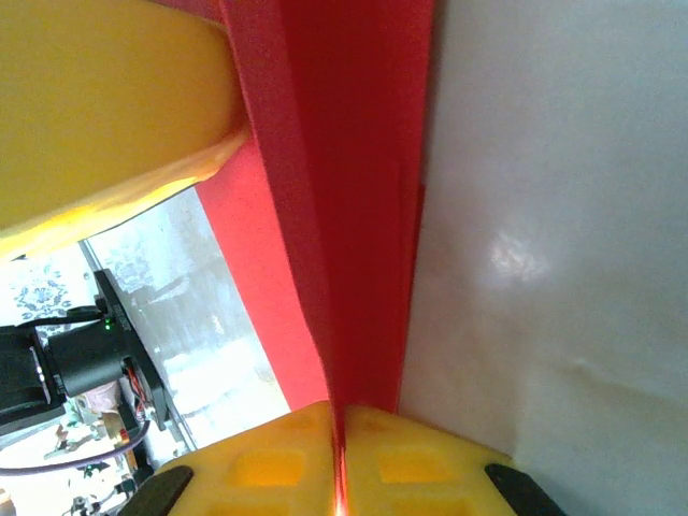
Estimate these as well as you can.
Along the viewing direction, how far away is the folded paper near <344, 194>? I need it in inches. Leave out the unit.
2.6
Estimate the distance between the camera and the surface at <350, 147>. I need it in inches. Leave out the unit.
2.5
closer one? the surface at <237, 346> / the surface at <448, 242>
surface at <448, 242>
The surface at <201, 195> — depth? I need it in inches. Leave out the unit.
4.9
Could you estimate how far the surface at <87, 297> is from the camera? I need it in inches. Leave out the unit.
28.0
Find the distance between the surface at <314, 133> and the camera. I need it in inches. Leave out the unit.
2.5
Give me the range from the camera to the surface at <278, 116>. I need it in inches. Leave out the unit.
2.4
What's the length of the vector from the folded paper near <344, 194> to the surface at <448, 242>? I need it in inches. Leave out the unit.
0.7
